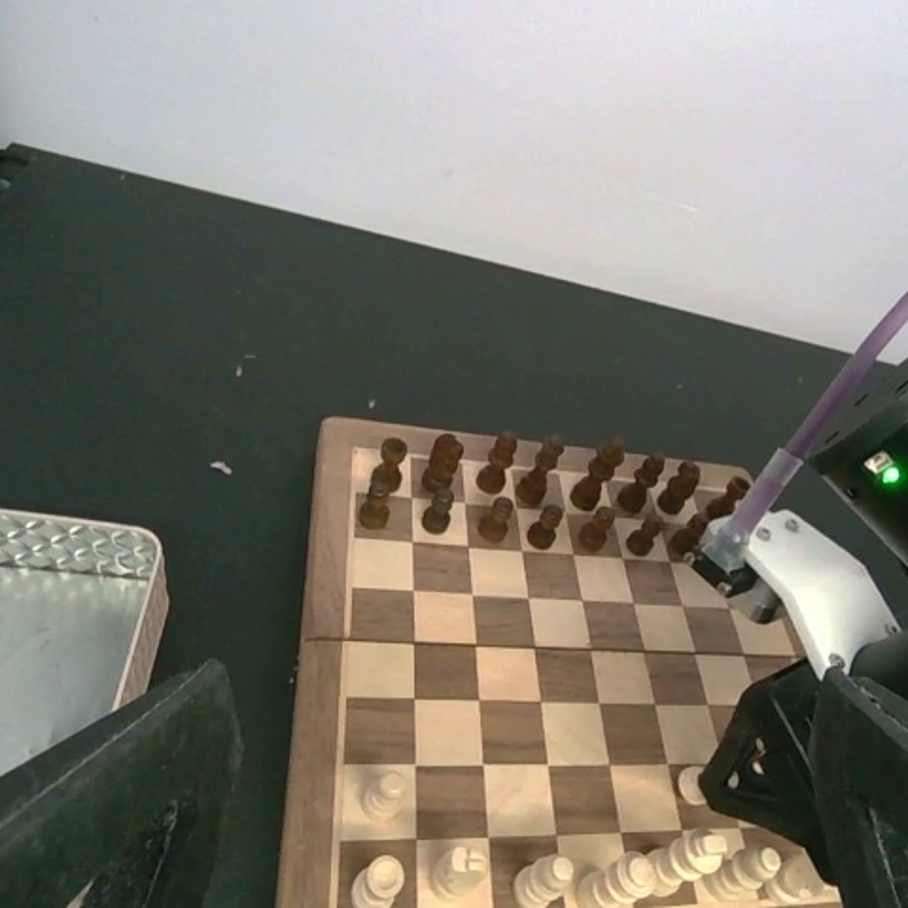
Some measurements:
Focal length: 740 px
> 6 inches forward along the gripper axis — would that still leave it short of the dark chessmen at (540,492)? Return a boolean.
true
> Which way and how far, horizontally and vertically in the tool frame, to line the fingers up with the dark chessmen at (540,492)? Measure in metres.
right 0.005 metres, down 0.132 metres
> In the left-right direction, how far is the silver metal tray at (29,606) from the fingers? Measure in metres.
left 0.230 metres
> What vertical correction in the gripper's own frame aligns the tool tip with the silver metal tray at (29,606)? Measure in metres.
down 0.134 metres
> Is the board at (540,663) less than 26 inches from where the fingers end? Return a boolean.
true
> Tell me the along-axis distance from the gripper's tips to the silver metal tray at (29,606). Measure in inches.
7.8 inches
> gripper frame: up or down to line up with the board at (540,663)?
down
